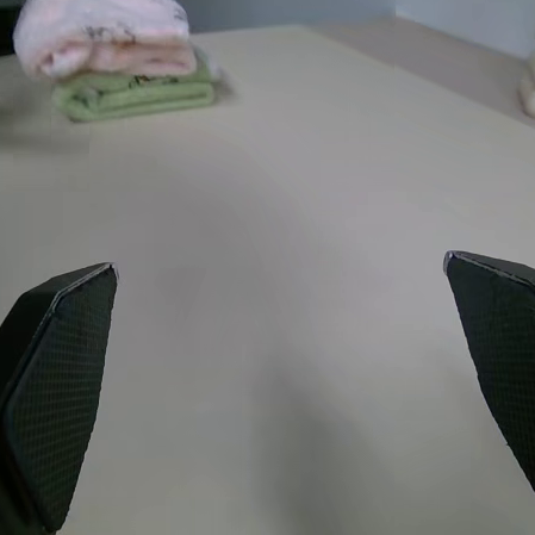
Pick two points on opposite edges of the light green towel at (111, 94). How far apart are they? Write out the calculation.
True size ≈ 15.5 cm
Edge pixels: (56, 104), (212, 78)
Apparent size = √((212 − 56)² + (104 − 78)²) = 158 px
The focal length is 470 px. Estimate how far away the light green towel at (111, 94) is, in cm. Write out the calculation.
Distance from the camera = focal length × true size ÷ apparent size = 470 × 15.5 ÷ 158 = 46.1 cm
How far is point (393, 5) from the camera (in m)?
0.80
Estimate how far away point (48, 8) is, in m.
0.44
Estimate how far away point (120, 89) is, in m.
0.46
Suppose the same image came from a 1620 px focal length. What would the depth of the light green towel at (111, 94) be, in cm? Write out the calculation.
Distance from the camera = focal length × true size ÷ apparent size = 1620 × 15.5 ÷ 158 = 158.9 cm
